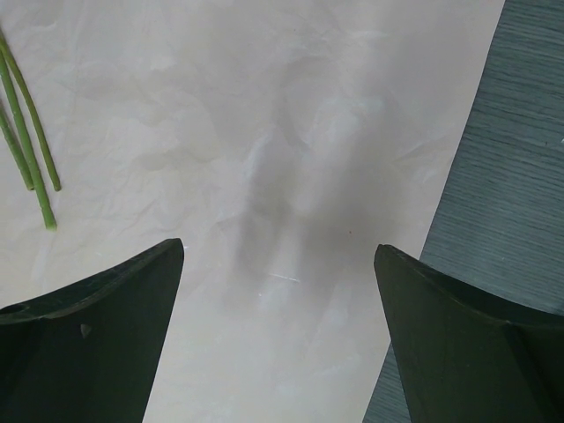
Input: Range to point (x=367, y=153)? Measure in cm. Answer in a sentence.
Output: Point (x=367, y=153) is at a depth of 21.0 centimetres.
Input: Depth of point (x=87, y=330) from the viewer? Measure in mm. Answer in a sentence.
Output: In this image, the depth of point (x=87, y=330) is roughly 80 millimetres.
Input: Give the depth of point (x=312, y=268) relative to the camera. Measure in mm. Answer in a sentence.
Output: The camera is separated from point (x=312, y=268) by 224 millimetres.
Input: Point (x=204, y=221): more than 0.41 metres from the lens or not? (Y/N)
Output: N
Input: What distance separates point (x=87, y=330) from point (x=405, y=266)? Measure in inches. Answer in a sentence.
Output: A straight line from point (x=87, y=330) to point (x=405, y=266) would be 3.7 inches long.
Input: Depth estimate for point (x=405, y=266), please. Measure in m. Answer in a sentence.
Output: Point (x=405, y=266) sits 0.114 metres from the camera.
